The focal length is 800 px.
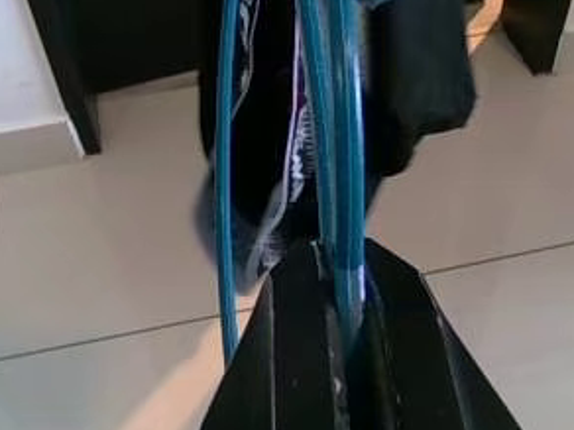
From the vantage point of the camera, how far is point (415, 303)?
0.083 m

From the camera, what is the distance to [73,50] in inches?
44.29

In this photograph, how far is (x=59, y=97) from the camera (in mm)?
1156

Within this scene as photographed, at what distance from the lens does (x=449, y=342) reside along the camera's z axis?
3.18 inches

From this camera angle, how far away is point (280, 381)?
0.072 metres

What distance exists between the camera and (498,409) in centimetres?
7.9
